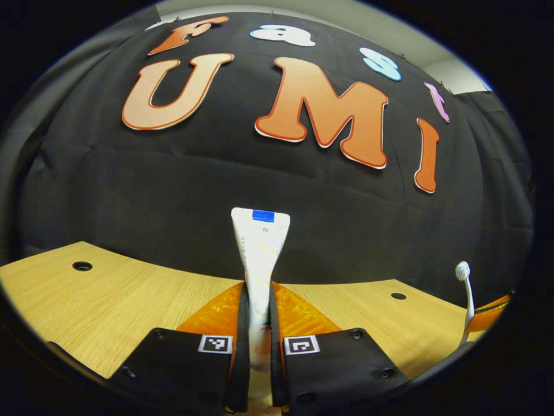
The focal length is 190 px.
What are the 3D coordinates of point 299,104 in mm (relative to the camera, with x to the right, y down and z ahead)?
(24, -115, 154)

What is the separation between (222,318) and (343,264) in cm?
16.2

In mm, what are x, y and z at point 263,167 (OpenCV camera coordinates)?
(-12, -41, 160)

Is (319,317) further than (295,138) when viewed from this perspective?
No

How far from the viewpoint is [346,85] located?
0.159 meters

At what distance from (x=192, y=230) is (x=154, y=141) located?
0.104 m

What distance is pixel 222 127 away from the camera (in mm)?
146

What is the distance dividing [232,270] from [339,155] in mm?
170

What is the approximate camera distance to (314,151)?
6.55 inches

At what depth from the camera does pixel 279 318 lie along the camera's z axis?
86 mm

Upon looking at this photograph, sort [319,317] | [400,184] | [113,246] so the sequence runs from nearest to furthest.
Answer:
[319,317]
[113,246]
[400,184]

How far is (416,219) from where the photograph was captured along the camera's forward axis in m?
0.222

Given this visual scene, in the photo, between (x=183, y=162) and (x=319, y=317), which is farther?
(x=183, y=162)

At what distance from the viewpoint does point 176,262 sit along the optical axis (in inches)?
6.20

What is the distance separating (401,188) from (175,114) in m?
0.274

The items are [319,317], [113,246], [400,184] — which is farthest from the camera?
[400,184]

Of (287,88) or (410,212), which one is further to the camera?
(410,212)

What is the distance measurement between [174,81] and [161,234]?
0.181 m

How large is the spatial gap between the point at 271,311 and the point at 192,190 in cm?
12.6

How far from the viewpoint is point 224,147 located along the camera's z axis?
0.150 m

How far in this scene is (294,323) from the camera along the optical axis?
0.264 ft

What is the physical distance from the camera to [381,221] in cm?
20.1

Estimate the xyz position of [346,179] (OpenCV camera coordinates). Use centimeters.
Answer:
(7.2, -3.3, 17.9)
